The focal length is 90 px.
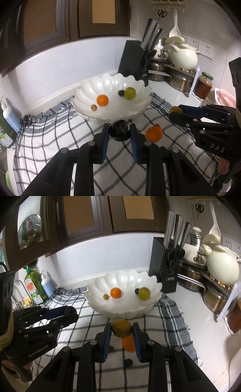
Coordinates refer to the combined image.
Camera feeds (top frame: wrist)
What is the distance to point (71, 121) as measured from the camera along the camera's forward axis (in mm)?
294

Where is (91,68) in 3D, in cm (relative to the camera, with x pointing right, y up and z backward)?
(-14.1, 16.7, -42.5)

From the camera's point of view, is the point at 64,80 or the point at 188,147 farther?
the point at 64,80

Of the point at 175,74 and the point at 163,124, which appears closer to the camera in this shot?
the point at 163,124

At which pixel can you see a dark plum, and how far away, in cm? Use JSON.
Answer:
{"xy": [119, 131], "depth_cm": 10.9}

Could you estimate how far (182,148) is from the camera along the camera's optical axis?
20.1cm

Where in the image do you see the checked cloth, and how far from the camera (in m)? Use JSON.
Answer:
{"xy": [44, 135], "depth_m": 0.235}

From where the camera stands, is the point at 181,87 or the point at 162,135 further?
the point at 181,87

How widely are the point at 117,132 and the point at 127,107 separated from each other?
0.232 m

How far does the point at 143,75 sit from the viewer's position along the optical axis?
16.49 inches

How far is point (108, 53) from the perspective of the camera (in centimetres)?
44.1

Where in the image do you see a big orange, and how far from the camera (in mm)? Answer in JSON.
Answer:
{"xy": [153, 133], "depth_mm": 221}

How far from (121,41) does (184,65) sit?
36.2cm

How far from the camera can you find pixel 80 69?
391 millimetres

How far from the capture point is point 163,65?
16.63 inches

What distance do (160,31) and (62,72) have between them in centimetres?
44.8

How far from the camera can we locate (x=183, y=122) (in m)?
0.107

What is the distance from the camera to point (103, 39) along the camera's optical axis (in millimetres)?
376

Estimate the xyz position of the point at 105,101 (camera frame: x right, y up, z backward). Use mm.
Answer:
(-50, 4, -334)

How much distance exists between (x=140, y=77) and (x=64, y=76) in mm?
348

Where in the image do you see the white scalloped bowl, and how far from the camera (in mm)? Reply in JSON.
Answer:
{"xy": [84, 96], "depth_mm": 358}
